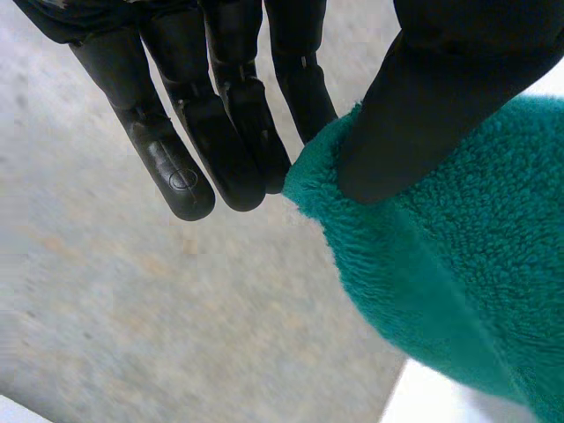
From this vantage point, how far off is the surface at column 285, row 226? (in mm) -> I'd say 578 millimetres.
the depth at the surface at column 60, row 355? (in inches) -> Depth: 20.7 inches.
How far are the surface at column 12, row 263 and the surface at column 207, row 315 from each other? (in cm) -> Somewhere around 31.7 centimetres.
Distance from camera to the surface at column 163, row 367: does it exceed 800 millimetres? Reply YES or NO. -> NO.
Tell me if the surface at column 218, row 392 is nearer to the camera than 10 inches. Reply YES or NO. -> NO.
